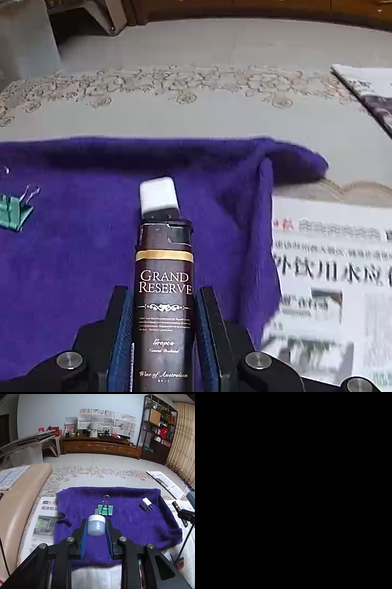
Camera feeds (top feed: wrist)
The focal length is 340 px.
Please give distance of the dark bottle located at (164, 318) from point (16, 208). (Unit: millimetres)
approx 211 millimetres
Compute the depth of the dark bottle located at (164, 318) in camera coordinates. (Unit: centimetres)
About 11.2 centimetres.
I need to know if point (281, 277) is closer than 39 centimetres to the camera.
yes
